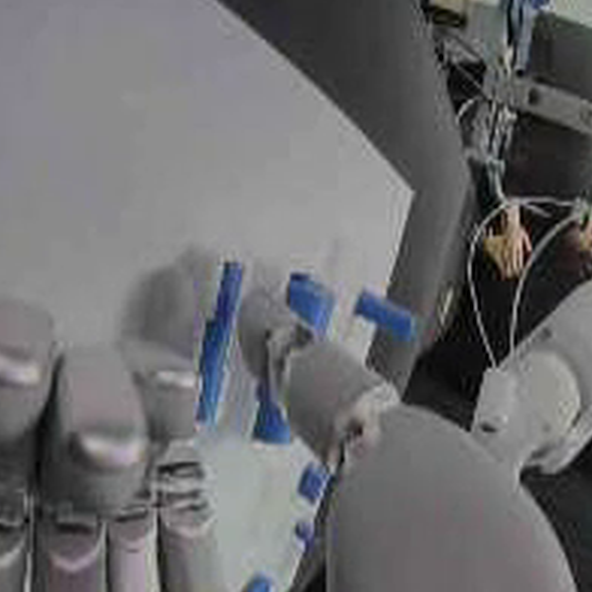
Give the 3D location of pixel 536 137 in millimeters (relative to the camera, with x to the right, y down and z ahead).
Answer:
(758, -423, 1173)

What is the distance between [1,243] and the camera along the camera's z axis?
0.269 ft

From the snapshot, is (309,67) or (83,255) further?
(309,67)

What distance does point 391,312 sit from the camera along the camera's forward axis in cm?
27.2

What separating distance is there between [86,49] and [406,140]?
0.275 metres

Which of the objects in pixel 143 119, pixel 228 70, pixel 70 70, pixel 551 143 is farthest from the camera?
pixel 551 143

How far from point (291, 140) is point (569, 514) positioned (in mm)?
2256

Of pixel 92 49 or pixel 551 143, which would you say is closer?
pixel 92 49

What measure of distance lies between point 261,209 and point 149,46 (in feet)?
0.252

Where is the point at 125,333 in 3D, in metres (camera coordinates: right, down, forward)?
(-0.055, 0.009, 0.124)

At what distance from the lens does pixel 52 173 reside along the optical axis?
91 mm

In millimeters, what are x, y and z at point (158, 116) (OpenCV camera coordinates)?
(-40, -45, 115)

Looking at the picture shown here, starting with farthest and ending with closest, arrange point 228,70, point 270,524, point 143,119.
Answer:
point 270,524, point 228,70, point 143,119

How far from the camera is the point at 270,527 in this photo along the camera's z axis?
28.9 centimetres

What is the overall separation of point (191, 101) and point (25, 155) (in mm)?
57

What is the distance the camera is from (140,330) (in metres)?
0.130

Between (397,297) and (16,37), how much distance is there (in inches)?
15.70

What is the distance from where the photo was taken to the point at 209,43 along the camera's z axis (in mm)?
126

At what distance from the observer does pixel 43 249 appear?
9.3cm

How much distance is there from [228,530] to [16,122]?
0.677ft

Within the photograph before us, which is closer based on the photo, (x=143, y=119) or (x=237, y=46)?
(x=143, y=119)

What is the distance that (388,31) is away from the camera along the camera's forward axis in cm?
24.1

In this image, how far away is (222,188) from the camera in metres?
0.149
